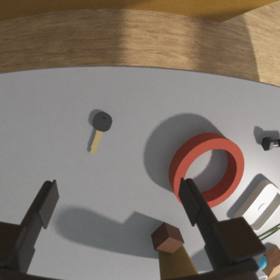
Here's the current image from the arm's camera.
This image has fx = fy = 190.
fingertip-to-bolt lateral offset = 0.218 meters to the right.
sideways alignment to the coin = 0.263 meters to the right.
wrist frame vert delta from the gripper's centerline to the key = 0.008 meters up.
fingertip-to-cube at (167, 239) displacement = 0.068 meters to the right, then 0.140 meters down, then 0.074 meters forward.
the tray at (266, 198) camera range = 0.260 meters.
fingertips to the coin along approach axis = 0.105 meters.
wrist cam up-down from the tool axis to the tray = 0.120 meters down.
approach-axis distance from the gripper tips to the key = 0.105 meters.
